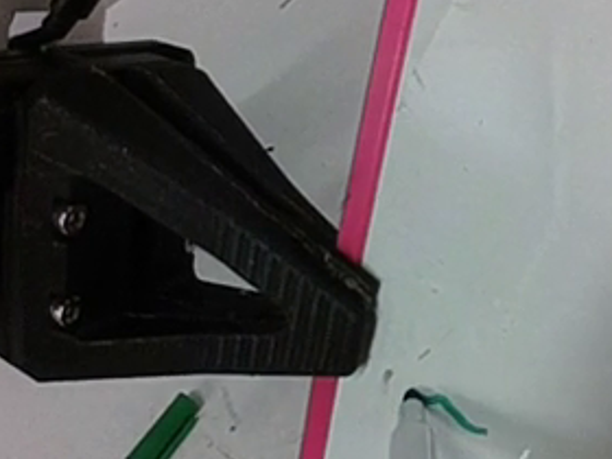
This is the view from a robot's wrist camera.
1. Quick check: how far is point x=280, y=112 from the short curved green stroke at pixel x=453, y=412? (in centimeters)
about 34.8 centimetres
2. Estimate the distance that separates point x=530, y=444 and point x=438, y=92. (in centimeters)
about 6.4 centimetres
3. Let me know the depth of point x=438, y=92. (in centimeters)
about 12.4 centimetres
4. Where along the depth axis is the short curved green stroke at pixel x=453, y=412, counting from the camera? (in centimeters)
about 13.5 centimetres
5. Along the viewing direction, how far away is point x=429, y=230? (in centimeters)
about 13.0 centimetres
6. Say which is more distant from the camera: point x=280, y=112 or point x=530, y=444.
point x=280, y=112
